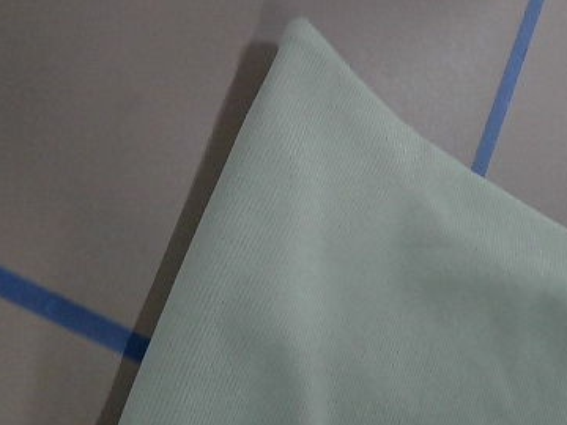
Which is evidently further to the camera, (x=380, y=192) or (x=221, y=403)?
(x=380, y=192)

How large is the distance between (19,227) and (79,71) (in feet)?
0.22

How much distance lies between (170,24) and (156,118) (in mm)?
43

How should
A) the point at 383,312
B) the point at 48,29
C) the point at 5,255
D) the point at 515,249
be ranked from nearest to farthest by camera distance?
1. the point at 5,255
2. the point at 48,29
3. the point at 383,312
4. the point at 515,249

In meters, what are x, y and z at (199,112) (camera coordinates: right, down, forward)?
(-0.037, -0.044, 0.323)

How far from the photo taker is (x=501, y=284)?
0.38 meters

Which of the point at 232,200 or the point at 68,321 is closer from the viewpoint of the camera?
the point at 68,321

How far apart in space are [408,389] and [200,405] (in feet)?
0.34

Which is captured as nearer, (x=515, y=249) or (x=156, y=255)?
(x=156, y=255)

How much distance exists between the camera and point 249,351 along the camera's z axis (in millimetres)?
315

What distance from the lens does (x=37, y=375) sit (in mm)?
276

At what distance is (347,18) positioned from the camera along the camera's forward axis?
1.200 feet

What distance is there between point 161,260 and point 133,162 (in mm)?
42

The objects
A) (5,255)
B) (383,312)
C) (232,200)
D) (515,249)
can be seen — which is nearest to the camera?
(5,255)

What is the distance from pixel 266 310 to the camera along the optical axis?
12.66 inches

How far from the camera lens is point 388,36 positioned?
1.230 ft

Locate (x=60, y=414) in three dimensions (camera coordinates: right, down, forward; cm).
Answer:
(-8.3, 7.6, 27.8)

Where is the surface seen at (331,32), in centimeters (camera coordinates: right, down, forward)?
(2.4, -8.8, 36.0)

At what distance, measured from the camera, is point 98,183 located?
0.30 m

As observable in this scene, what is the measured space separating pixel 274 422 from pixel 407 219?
0.12m

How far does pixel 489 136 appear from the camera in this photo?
0.40 m

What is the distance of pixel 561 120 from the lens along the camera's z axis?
1.387ft
